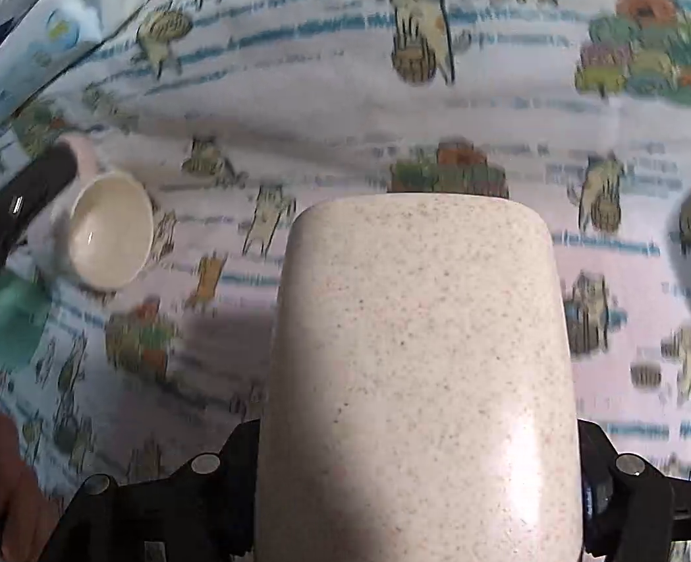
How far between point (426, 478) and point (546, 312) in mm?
40

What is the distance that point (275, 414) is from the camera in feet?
0.245

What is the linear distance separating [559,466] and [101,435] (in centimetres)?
27.9

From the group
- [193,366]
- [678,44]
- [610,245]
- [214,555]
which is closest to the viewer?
[214,555]

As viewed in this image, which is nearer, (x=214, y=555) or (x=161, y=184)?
(x=214, y=555)

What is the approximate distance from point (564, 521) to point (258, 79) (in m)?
0.204

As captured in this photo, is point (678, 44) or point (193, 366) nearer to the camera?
point (678, 44)

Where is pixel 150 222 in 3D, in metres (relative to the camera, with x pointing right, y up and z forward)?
(-0.156, 0.044, 0.292)

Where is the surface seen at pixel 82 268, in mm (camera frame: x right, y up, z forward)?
(-183, 8, 235)

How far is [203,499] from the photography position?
0.071 metres

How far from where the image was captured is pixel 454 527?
5.5 cm

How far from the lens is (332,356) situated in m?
0.072

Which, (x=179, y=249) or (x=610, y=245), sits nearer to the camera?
(x=610, y=245)

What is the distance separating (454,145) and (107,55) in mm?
203

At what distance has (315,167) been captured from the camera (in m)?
0.237

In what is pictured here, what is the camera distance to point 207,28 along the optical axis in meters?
0.155

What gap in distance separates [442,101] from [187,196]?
0.666 feet

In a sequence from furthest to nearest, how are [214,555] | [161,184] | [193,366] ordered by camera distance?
[161,184] → [193,366] → [214,555]

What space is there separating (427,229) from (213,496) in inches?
2.83

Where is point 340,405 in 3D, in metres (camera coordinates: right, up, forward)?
(-0.001, -0.021, 0.068)

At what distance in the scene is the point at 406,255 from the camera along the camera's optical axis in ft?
0.252

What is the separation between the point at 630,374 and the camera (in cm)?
15.5

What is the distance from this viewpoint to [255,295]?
9.53 inches
